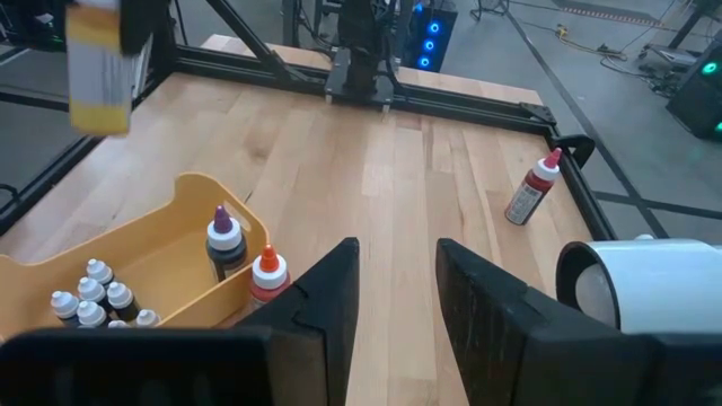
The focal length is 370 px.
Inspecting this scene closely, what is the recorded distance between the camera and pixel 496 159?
24.53 inches

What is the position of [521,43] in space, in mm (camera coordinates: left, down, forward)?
(-1636, -1617, 3691)

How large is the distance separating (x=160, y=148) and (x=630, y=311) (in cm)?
57.1

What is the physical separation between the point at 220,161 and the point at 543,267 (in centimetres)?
45.6

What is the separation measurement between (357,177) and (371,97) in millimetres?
199

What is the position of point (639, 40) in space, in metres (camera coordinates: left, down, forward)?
(-2.886, -1.685, 3.752)

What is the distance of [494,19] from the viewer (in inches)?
162.35

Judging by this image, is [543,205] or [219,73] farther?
[219,73]

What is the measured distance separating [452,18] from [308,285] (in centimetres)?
278.4

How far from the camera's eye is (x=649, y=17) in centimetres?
384.1

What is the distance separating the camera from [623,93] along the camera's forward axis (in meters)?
3.15

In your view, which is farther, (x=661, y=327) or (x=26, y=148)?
(x=26, y=148)

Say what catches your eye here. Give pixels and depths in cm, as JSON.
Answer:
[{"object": "orange-topped bottle", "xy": [267, 271], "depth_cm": 29.0}, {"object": "purple-topped bottle", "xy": [223, 240], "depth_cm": 31.2}]

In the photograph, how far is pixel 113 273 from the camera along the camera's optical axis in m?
0.36

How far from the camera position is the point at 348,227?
46.6cm

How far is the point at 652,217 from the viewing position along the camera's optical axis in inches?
76.93

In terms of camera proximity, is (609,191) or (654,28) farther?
(654,28)

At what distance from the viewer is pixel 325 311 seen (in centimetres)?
6.5
